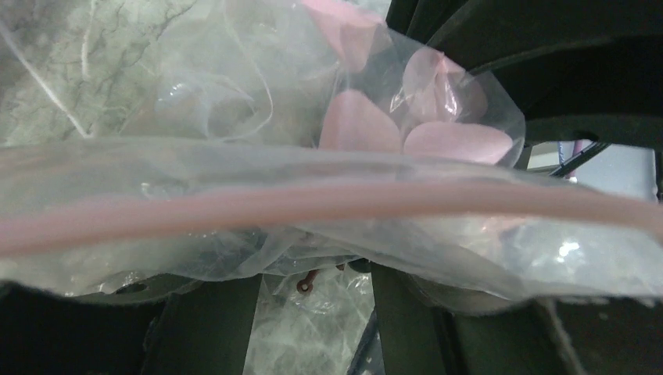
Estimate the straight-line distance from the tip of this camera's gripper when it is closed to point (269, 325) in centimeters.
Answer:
4.9

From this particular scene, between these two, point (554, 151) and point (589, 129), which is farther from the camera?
point (554, 151)

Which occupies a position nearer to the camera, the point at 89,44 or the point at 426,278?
the point at 426,278

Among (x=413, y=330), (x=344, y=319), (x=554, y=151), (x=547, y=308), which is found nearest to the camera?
(x=547, y=308)

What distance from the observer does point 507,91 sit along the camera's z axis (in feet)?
0.336

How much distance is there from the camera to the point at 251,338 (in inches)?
5.79

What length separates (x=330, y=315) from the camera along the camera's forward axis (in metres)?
0.171

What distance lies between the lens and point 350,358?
0.575ft

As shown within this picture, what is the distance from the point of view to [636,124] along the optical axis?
8.0cm

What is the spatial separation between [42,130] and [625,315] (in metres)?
0.155

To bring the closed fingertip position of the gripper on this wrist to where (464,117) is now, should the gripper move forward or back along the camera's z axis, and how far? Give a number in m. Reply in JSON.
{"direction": "back", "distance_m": 0.056}

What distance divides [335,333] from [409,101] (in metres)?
0.127

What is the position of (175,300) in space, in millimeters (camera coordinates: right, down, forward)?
(-30, 22, 65)

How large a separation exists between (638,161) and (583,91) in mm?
564

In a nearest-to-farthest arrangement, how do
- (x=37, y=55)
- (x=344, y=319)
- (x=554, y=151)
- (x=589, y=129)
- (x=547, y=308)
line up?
(x=547, y=308) → (x=589, y=129) → (x=37, y=55) → (x=344, y=319) → (x=554, y=151)

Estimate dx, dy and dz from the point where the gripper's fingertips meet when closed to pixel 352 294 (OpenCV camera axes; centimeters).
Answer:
(1.8, 3.9, 3.1)

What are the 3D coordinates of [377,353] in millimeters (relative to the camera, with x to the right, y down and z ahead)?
(26, 91, 185)

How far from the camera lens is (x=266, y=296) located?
0.502 feet

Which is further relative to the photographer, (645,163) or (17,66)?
(645,163)

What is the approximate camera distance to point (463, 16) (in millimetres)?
78

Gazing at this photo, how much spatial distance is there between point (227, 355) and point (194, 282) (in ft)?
0.101

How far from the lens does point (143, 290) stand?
0.073 m

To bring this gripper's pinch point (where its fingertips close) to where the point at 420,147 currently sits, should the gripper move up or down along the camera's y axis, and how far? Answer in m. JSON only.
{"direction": "up", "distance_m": 0.029}

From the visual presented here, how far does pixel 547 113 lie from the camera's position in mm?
97

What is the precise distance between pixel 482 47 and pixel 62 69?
0.453 feet

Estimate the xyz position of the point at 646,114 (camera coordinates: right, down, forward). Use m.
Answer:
(0.073, -0.017, 0.077)

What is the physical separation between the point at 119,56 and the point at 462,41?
0.124 m
